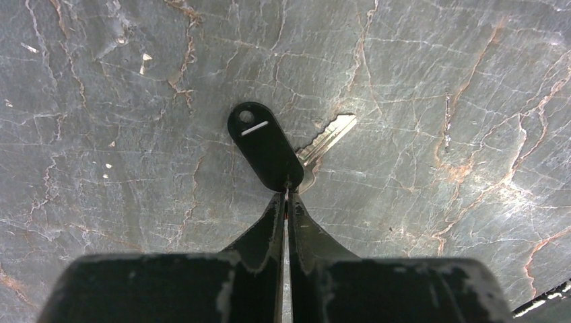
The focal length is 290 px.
Input: Which of the spot at column 112, row 141 or the spot at column 287, row 288 is the shorter distance from the camera?
Output: the spot at column 287, row 288
Input: Can you tell how far the spot at column 198, row 46 is from the camera (inches)?
Output: 4 inches
Input: Tell me the distance from the viewpoint to the spot at column 412, row 60. Give it in inches.
Output: 5 inches
Input: Would you say the spot at column 68, row 235 or the spot at column 357, row 121 is farther from the camera?
Output: the spot at column 68, row 235
Input: Tell me the distance between the camera and the spot at column 62, row 153. Give it in inches.
Output: 5 inches
Input: Could you tell me how far apart the spot at column 68, row 235 and the spot at column 412, row 60 really are (inches)?
Output: 8 inches
